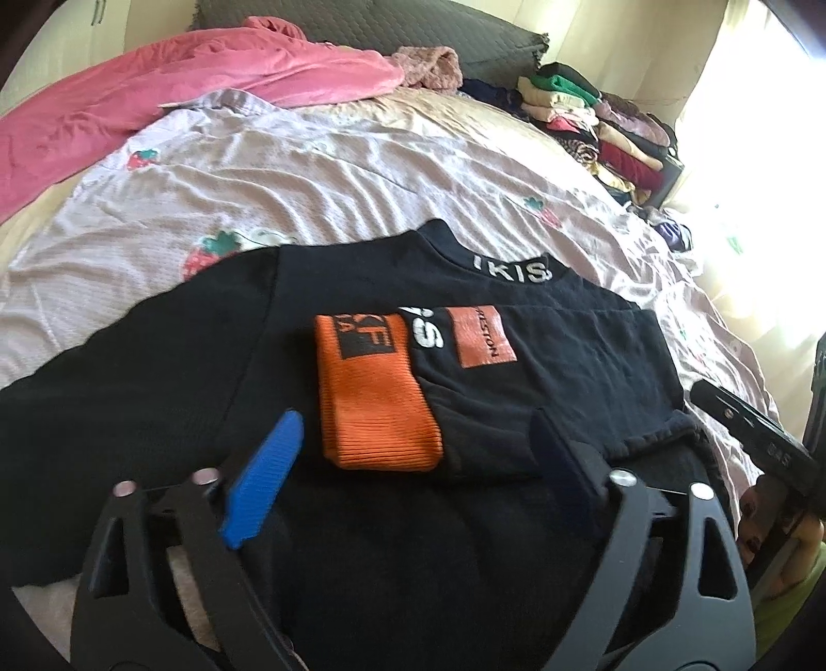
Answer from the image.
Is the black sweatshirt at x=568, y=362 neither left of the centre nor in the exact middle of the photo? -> Yes
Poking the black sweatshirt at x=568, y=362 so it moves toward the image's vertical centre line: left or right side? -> Right
